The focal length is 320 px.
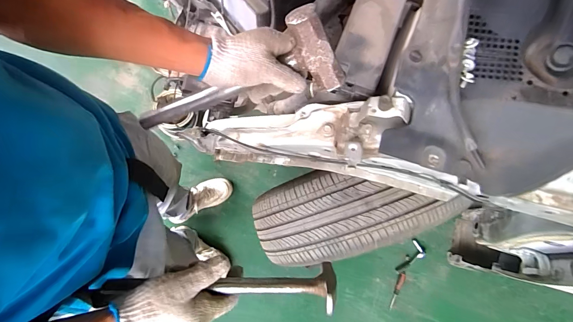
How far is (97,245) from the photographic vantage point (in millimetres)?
394

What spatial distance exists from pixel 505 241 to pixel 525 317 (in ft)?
2.150

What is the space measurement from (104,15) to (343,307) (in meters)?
1.224

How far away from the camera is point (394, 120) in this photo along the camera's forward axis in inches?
19.06

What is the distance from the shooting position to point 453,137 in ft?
1.450

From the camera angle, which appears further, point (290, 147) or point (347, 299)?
point (347, 299)

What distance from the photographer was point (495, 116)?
1.397ft

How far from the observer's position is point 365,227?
703 mm

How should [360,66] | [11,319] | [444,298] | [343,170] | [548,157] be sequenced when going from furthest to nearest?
1. [444,298]
2. [343,170]
3. [360,66]
4. [548,157]
5. [11,319]

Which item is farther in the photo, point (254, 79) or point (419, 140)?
point (419, 140)

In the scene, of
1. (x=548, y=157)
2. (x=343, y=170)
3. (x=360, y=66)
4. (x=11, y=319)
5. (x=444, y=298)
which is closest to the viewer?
(x=11, y=319)

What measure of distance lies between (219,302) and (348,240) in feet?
1.274

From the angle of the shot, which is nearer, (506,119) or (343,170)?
(506,119)

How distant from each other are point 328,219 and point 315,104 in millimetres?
309

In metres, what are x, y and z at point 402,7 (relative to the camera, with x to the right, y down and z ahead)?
(0.192, -0.255, 0.537)

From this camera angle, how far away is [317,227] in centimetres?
74.2

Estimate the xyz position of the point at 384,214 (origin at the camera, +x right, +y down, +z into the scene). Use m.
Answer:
(0.211, 0.116, 0.697)

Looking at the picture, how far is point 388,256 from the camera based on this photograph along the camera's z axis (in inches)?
50.71

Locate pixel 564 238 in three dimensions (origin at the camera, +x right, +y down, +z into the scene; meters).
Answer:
(0.549, 0.153, 0.639)

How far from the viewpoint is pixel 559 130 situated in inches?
15.87

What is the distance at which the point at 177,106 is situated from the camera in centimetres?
49.1

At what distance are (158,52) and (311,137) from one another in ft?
0.879

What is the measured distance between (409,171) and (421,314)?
942 millimetres
